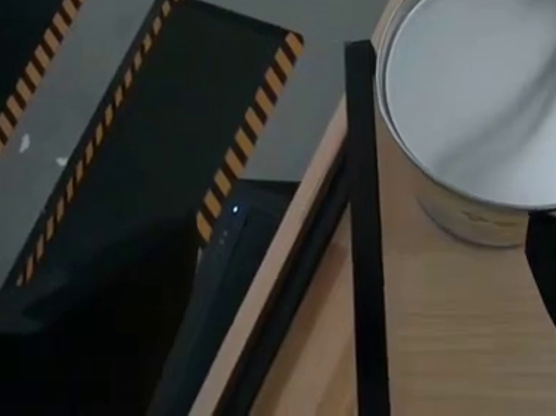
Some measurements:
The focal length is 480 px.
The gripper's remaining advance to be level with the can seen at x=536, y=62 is 1.5 cm.
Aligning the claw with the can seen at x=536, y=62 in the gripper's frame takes 3.7 cm to the right and 3.8 cm up.
